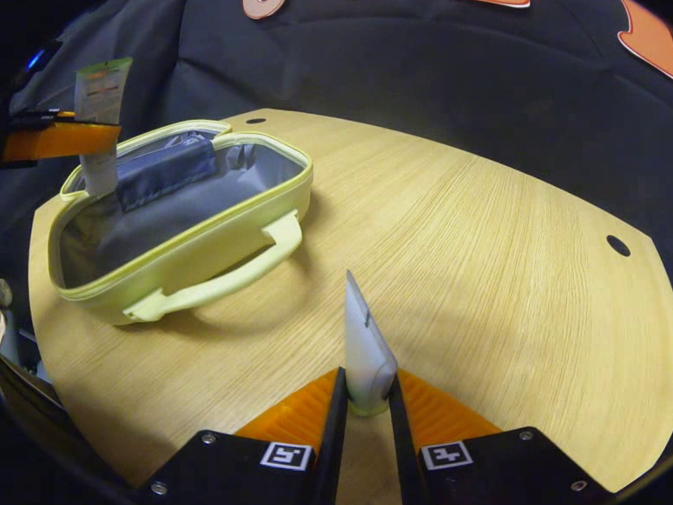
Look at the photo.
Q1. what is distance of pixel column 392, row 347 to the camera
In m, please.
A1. Depth: 0.18 m.

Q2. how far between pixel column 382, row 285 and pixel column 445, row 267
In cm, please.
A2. Roughly 6 cm.

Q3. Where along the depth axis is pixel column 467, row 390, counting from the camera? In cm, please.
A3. Close to 15 cm.

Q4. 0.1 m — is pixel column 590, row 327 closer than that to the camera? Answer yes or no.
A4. No

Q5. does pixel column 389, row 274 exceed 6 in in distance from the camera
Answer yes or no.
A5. Yes

